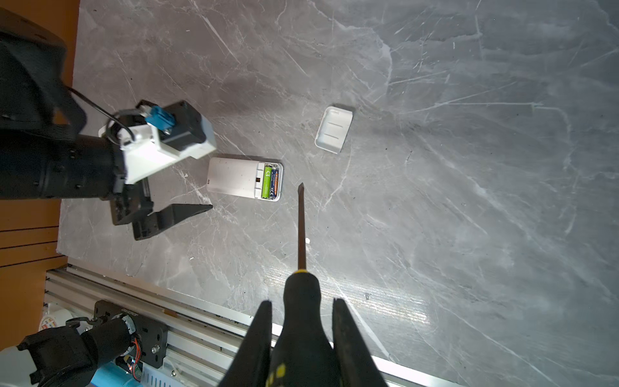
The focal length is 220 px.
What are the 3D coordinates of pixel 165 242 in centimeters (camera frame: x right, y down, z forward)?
(-25.6, 9.7, 40.6)

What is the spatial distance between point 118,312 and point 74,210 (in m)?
0.260

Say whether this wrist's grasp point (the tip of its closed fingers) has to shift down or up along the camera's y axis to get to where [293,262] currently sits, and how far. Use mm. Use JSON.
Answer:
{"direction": "down", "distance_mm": 52}

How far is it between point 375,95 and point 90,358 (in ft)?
1.860

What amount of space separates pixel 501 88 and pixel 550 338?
0.815 ft

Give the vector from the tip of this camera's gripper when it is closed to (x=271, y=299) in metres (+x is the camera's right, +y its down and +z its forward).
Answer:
(-0.046, 0.108, 0.233)

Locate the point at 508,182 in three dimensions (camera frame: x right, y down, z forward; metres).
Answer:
(0.225, -0.005, 0.236)

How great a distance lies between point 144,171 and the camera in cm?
22.4

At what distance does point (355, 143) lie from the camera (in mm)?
294

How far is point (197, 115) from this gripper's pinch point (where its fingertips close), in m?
0.189

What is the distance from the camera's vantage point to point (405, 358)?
0.263 meters

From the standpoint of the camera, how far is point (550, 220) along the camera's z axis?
223 millimetres

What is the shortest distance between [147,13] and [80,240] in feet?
1.616

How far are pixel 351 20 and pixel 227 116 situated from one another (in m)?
0.233

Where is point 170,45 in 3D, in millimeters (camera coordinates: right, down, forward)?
(-256, -258, 422)

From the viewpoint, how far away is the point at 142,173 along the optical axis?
0.734 feet

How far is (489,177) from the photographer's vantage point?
9.53 inches

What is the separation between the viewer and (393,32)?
0.283m

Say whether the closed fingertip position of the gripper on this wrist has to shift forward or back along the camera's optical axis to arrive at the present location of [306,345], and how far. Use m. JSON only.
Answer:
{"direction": "back", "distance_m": 0.025}

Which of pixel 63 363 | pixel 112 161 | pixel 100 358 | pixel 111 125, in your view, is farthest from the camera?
pixel 100 358

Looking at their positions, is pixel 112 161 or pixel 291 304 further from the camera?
pixel 112 161

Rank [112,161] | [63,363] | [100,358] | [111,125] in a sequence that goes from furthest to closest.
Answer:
[100,358] → [63,363] → [111,125] → [112,161]

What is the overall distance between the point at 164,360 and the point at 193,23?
1.909 ft

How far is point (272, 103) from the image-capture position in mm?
341

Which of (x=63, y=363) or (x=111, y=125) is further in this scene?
(x=63, y=363)

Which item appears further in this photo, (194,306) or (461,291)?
(194,306)

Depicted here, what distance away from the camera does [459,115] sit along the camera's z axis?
25.4cm
